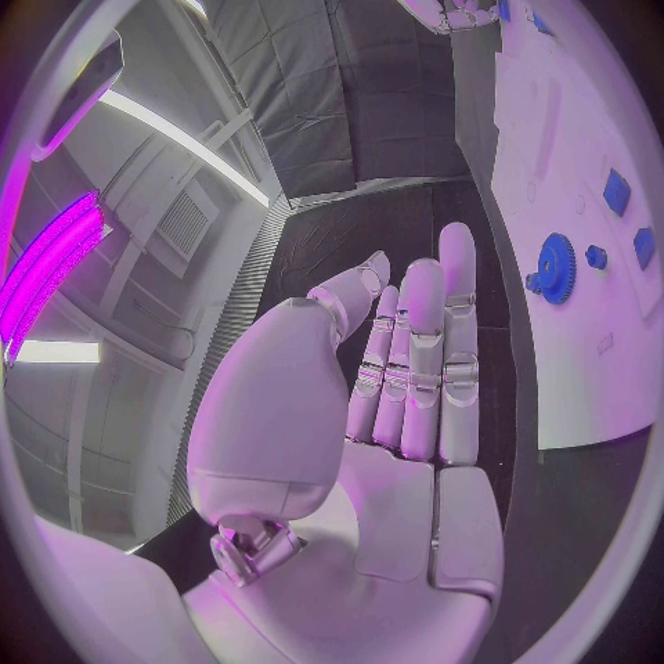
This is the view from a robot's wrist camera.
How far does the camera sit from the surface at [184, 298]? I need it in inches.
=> 47.7 in
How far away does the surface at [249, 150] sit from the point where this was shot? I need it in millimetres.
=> 2163 mm
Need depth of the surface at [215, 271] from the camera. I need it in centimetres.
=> 143.3 cm
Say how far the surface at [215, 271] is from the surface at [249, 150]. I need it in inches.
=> 76.9 in
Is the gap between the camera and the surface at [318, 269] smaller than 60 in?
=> yep
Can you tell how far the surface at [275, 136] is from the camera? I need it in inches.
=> 38.0 in
